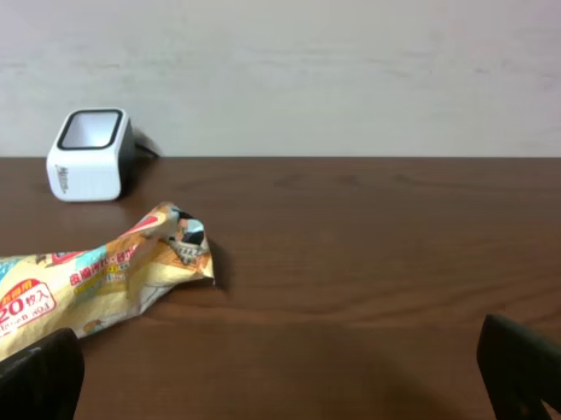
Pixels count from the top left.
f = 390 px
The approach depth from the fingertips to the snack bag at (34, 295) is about 14cm.
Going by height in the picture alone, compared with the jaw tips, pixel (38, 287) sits higher.
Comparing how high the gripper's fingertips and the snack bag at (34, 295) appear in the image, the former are lower.
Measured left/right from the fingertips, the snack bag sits 15cm left.
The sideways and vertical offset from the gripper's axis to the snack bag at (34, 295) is 15cm left and 8cm down.
